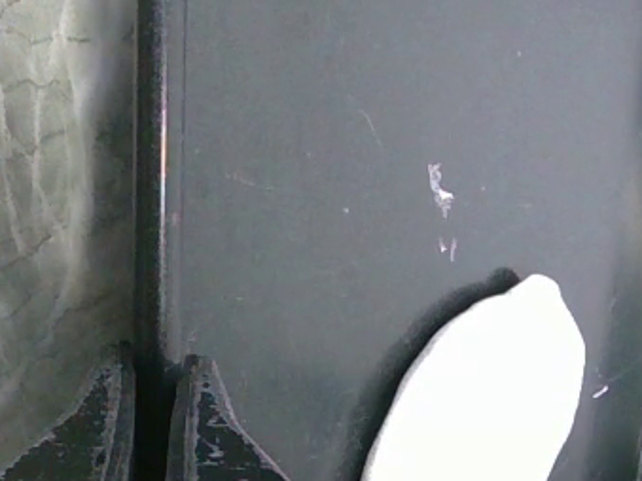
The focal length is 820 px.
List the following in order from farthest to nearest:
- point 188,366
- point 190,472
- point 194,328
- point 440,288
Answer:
1. point 440,288
2. point 194,328
3. point 188,366
4. point 190,472

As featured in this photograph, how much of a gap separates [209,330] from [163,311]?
0.082ft

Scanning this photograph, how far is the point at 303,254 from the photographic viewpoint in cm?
17.7

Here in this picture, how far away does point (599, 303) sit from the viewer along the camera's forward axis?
0.267 meters

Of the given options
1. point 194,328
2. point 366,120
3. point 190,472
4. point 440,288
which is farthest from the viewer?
point 440,288

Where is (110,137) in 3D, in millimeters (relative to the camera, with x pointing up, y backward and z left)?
(18, -142, 37)

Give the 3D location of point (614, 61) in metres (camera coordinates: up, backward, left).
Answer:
(0.051, -0.248, -0.082)

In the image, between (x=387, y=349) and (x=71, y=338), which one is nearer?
(x=71, y=338)

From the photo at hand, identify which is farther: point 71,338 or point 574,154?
point 574,154

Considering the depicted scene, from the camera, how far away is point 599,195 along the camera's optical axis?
256 millimetres

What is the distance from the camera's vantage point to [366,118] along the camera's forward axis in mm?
183

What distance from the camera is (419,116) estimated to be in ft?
0.640

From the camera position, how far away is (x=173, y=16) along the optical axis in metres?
0.138

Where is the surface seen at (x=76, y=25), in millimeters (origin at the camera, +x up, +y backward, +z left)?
(36, -134, 41)

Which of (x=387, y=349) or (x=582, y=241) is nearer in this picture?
(x=387, y=349)

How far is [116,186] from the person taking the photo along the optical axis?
14.4 centimetres

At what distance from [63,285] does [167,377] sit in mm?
30

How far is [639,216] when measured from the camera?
0.275 m

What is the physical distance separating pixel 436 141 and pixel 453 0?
32mm

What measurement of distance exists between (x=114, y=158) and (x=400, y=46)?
0.245 feet

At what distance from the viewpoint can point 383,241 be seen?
0.638 feet
